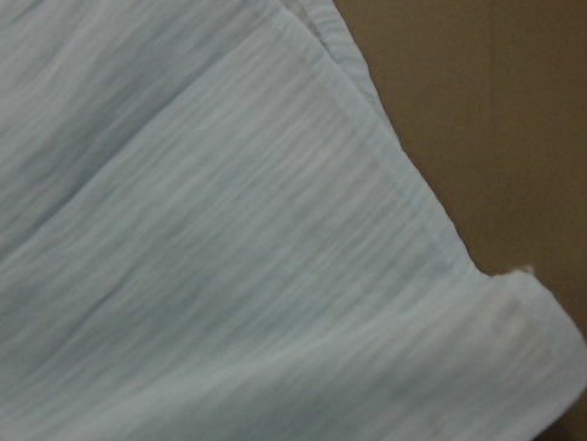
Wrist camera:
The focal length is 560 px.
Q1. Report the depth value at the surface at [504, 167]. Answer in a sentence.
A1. The surface at [504, 167] is at a depth of 6.5 in.

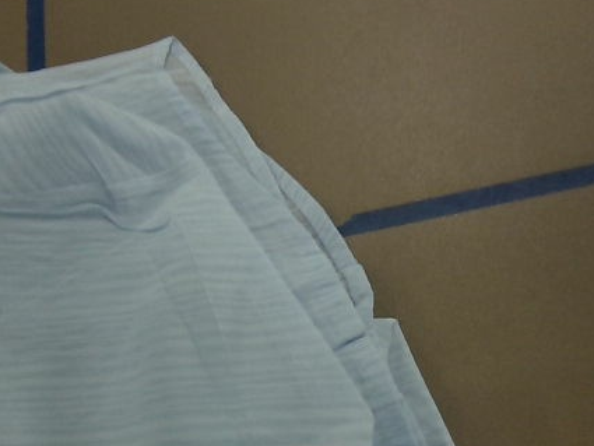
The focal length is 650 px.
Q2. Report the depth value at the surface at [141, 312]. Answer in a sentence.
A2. The surface at [141, 312] is at a depth of 10.4 in.

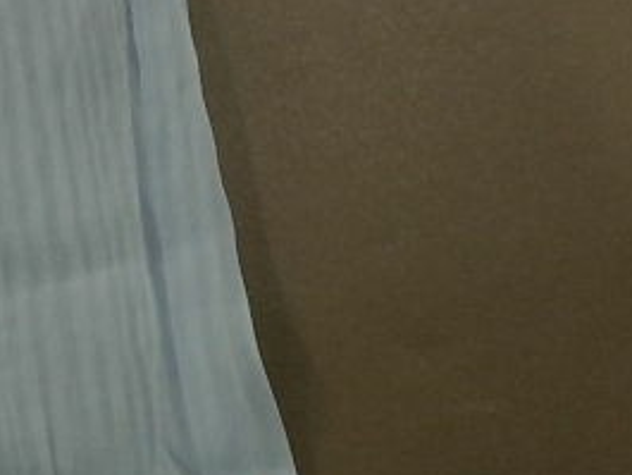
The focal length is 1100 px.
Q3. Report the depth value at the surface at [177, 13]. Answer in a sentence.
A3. The surface at [177, 13] is at a depth of 9.5 in.

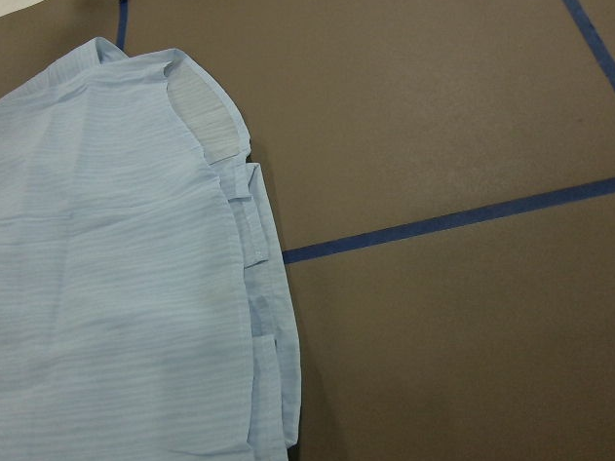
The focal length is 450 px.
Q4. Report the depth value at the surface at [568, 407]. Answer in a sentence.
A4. The surface at [568, 407] is at a depth of 9.2 in.

